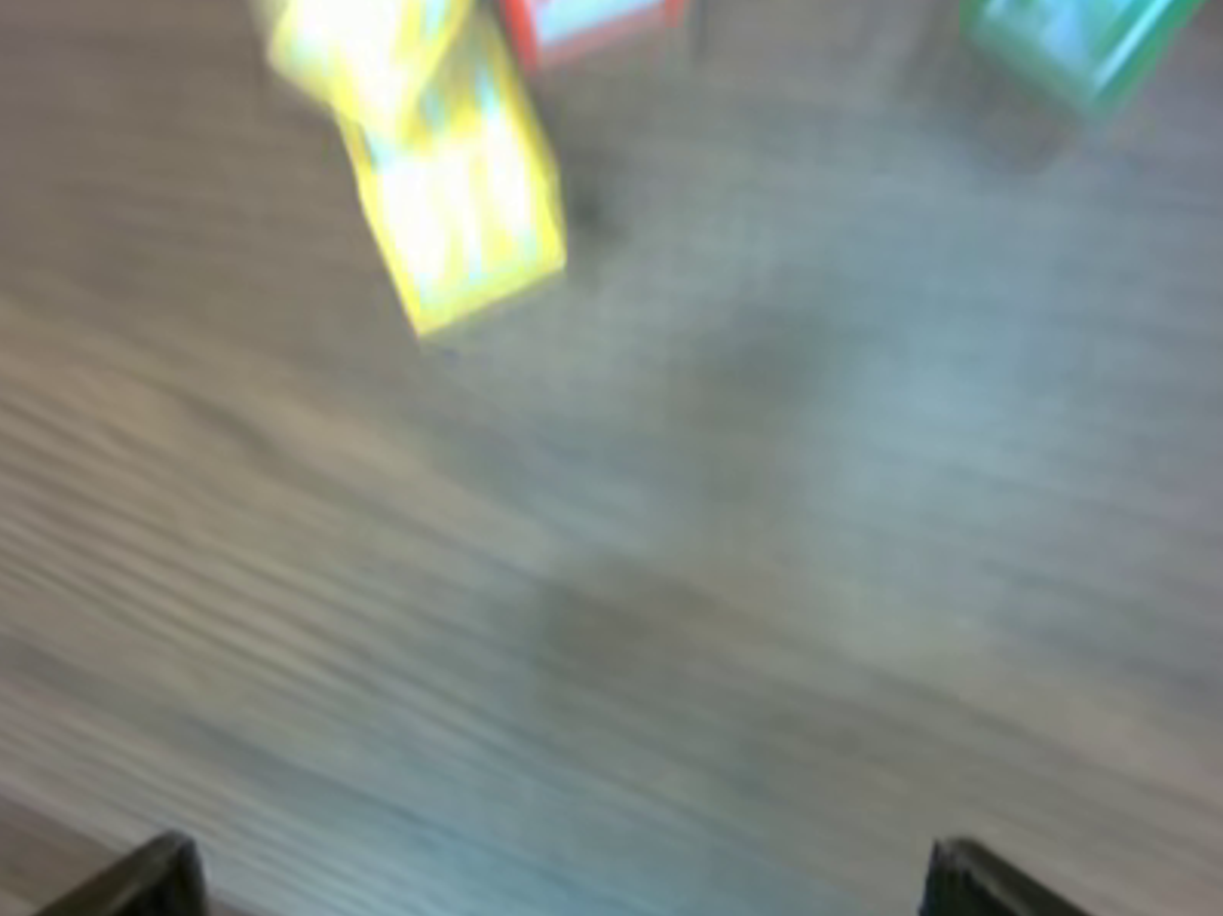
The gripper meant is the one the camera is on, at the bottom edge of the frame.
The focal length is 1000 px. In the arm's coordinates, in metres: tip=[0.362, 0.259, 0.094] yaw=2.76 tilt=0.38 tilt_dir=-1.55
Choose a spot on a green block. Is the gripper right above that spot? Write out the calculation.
Green block: pixel (1080, 29)
Spot straight below the gripper: (642, 661)
Offset right in the picture ~ 0.067 m
Offset up in the picture ~ 0.107 m
Picture right, in the arm's axes = (cos(yaw), sin(yaw)) = (cos(2.76), sin(2.76)) = (-0.928, 0.372)
Picture up, in the arm's axes = (-sin(yaw), cos(yaw)) = (-0.372, -0.928)
Move = offset right * picture right + offset up * picture up = 0.067 * (-0.928, 0.372) + 0.107 * (-0.372, -0.928) = (-0.102, -0.074) m
Goal = tip + move = (0.362, 0.259) + (-0.102, -0.074) = (0.260, 0.185) m
Length of the move = sqrt((-0.102)**2 + (-0.074)**2) = 0.126 m
Lined up (within 0.02 m)? 0.126 >= 0.02, so no
